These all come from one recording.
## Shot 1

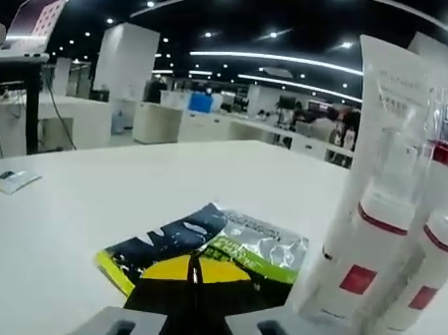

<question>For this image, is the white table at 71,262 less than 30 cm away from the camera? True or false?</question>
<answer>True.</answer>
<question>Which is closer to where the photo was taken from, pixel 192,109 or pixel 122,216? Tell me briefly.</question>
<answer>Pixel 122,216.</answer>
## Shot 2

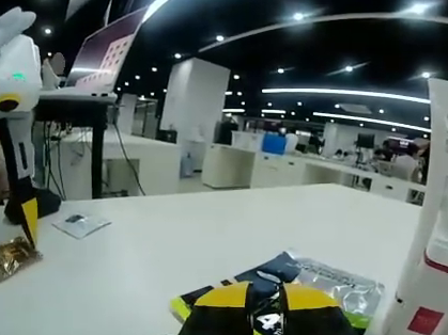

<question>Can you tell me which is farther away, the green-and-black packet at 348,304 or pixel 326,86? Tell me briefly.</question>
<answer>pixel 326,86</answer>
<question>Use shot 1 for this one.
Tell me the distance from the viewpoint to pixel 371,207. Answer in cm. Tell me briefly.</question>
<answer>Somewhere near 7.6 cm.</answer>
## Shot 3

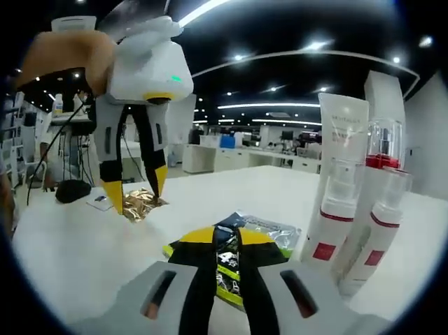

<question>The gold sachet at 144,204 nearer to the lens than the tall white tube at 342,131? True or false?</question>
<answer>False.</answer>
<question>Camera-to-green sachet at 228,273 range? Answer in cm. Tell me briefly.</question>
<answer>11.4 cm from the camera.</answer>
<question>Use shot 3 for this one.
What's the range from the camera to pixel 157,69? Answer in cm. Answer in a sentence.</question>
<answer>That's 8.1 cm.</answer>
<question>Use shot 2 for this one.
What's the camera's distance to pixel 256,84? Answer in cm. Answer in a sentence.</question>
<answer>That's 496.4 cm.</answer>
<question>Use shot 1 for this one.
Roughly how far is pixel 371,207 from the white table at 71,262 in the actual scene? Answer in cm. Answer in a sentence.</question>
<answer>It's about 18.6 cm.</answer>
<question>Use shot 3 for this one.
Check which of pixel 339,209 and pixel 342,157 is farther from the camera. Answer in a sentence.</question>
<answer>Pixel 342,157 is the more distant one.</answer>
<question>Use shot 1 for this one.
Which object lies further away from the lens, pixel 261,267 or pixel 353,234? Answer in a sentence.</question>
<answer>Pixel 261,267 is farther.</answer>
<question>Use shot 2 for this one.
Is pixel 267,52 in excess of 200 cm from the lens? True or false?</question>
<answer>True.</answer>
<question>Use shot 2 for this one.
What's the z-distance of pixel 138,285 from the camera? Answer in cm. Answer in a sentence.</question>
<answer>I'd estimate 16.9 cm.</answer>
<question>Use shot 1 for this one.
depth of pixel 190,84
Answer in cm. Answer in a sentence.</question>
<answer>I'd say 448.9 cm.</answer>
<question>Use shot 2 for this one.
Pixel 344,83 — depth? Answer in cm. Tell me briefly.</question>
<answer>Close to 387.2 cm.</answer>
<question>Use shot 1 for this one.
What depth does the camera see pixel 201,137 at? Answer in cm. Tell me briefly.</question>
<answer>Roughly 270.3 cm from the viewpoint.</answer>
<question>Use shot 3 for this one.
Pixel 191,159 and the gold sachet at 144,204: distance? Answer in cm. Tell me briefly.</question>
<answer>320.1 cm or so.</answer>
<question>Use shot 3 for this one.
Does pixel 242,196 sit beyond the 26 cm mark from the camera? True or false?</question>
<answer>True.</answer>
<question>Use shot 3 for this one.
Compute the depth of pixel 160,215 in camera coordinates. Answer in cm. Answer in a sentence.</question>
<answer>That's 23.7 cm.</answer>
